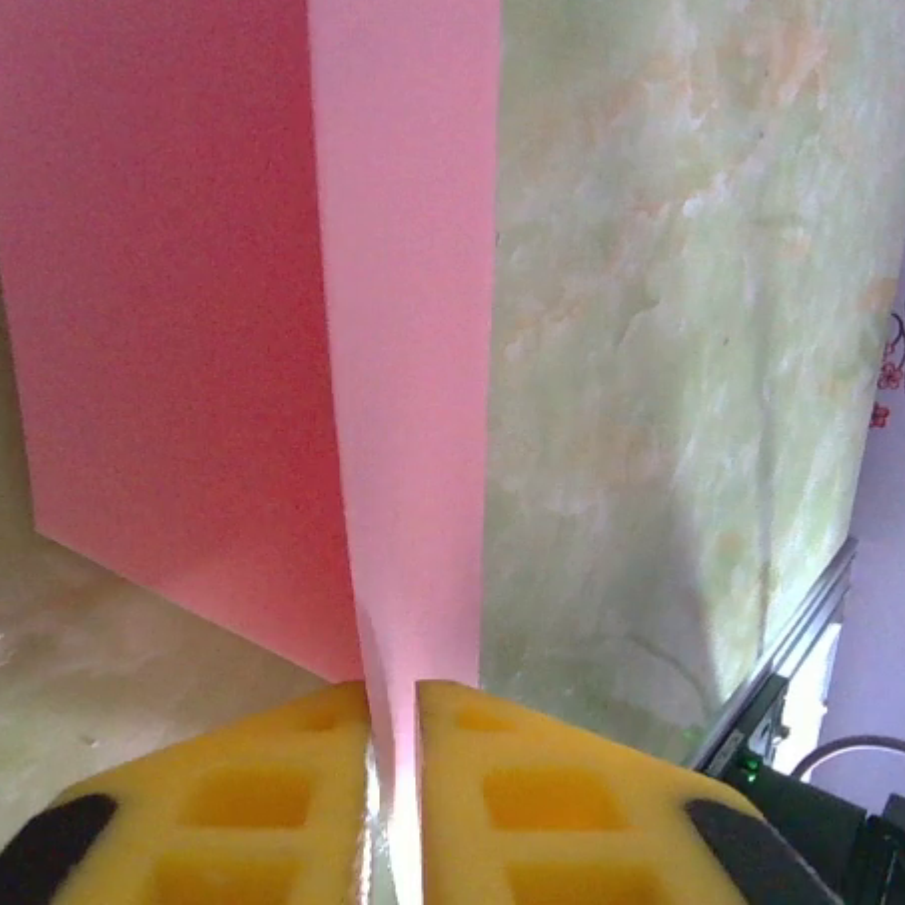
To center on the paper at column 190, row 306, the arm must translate left.
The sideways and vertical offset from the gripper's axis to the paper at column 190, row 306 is 2.1 centimetres left and 4.4 centimetres up.
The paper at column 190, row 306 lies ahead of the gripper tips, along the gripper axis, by 0.5 centimetres.
